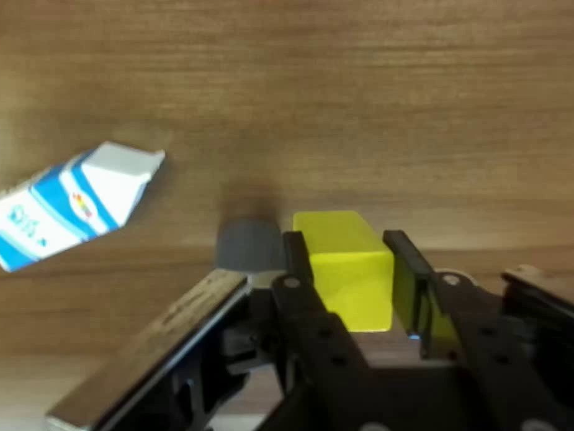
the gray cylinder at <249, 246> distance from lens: 25.9 centimeters
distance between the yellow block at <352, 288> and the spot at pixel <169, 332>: 6.8 centimeters
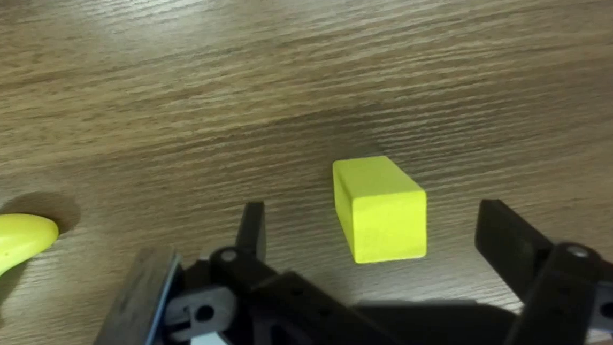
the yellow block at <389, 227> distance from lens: 14.9 centimeters
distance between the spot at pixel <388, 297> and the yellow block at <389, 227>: 10.1 centimeters
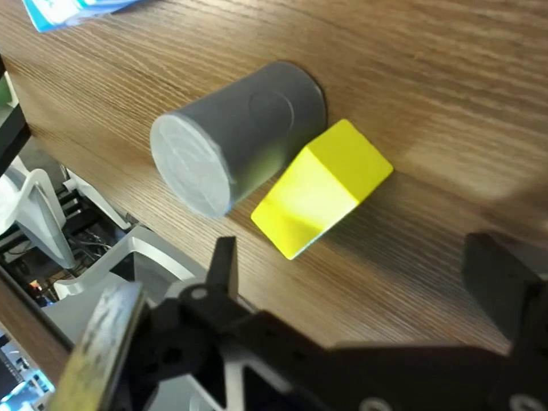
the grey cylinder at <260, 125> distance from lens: 15.1 centimeters
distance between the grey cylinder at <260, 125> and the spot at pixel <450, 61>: 6.7 centimeters
